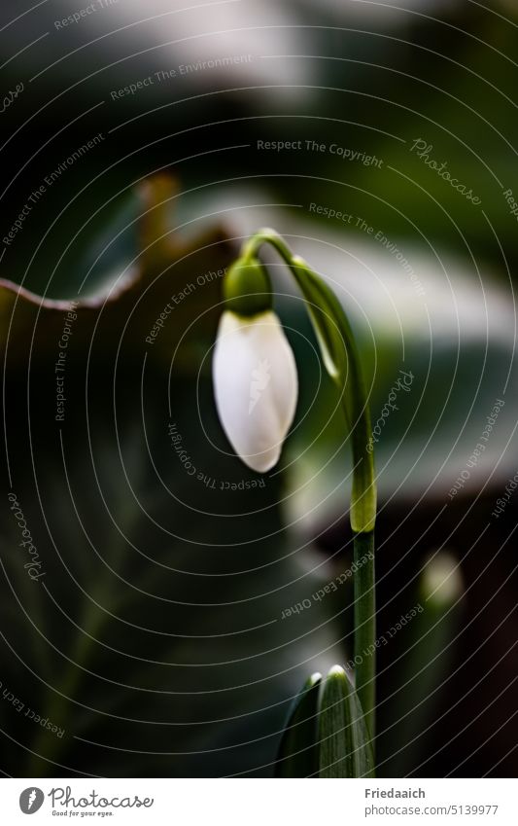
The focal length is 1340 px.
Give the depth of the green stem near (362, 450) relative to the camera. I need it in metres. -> 0.14 meters.
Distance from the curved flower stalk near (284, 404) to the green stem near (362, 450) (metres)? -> 0.01 meters.
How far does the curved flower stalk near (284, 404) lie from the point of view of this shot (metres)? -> 0.13 meters.
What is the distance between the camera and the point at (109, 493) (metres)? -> 0.15 meters.
